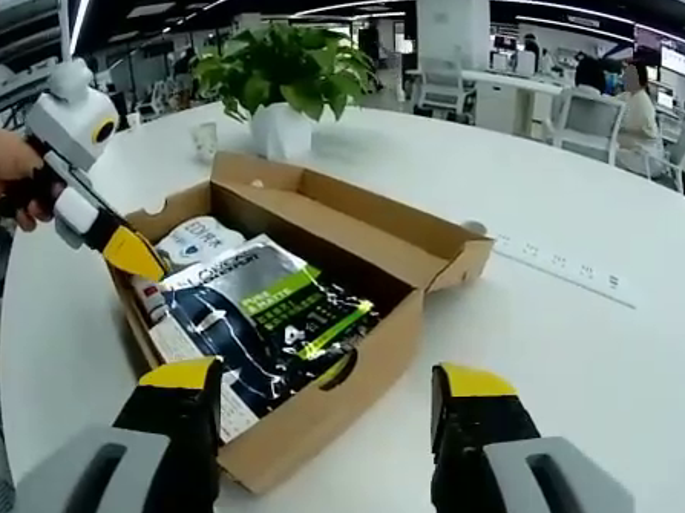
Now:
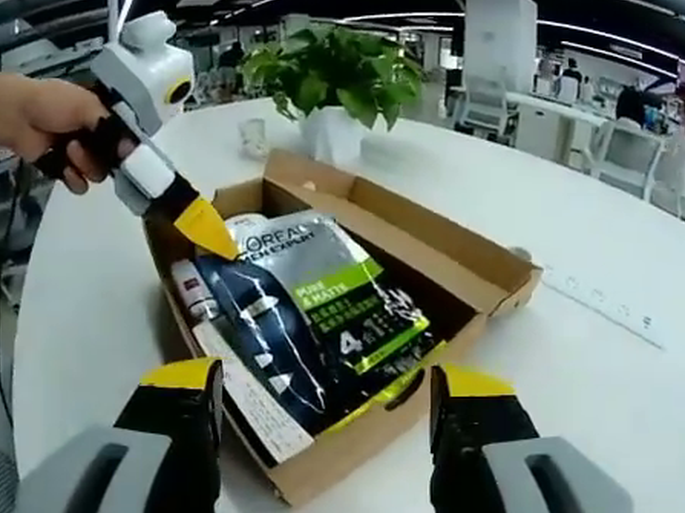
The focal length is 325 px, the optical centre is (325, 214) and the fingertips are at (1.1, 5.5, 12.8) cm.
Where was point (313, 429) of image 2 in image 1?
[260, 412]
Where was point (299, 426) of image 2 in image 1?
[248, 411]
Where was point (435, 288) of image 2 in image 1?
[373, 270]
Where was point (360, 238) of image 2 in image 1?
[305, 232]
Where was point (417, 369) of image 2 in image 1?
[358, 347]
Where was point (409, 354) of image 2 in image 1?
[354, 334]
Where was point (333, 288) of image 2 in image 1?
[277, 294]
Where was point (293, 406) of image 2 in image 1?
[242, 395]
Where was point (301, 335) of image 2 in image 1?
[248, 335]
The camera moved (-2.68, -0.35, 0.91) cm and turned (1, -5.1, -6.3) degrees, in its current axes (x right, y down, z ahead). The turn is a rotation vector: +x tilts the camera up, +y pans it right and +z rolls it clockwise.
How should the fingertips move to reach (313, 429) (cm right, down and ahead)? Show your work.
In image 1: (260, 412)
Lens distortion: too large to triangulate
Depth ~ 14.2 cm
Right of the camera ~ -0.6 cm
Down from the camera ~ 11.2 cm
From the fingertips = (right, down, depth) - fingertips = (-0.6, 11.2, 14.2) - (1.1, 5.5, 12.8) = (-1.7, 5.7, 1.4) cm
Between the fingers? no
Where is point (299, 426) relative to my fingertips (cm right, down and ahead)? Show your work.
In image 1: (248, 411)
Lens distortion: too large to triangulate
Depth ~ 14.1 cm
Right of the camera ~ -1.3 cm
Down from the camera ~ 11.0 cm
From the fingertips = (right, down, depth) - fingertips = (-1.3, 11.0, 14.1) - (1.1, 5.5, 12.8) = (-2.4, 5.5, 1.3) cm
Between the fingers? no
